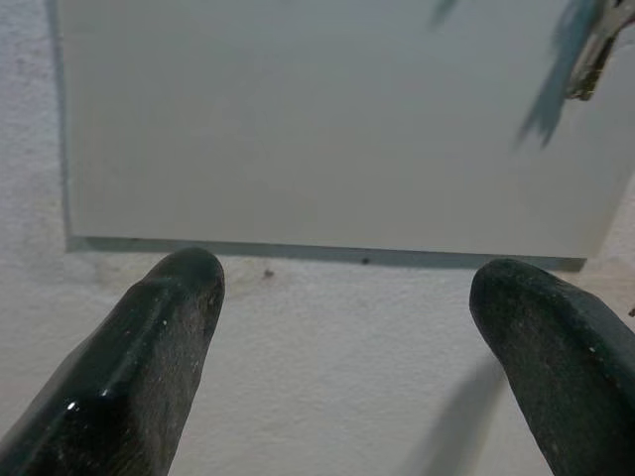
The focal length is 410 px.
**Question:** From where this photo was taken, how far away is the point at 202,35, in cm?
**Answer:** 16.2 centimetres

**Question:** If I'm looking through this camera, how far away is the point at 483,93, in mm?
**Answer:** 199 millimetres

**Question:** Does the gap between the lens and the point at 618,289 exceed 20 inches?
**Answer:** no

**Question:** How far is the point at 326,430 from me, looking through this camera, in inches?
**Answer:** 10.6 inches

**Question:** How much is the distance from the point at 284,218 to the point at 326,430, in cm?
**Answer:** 15.8 centimetres

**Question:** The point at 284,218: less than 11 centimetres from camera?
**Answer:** no

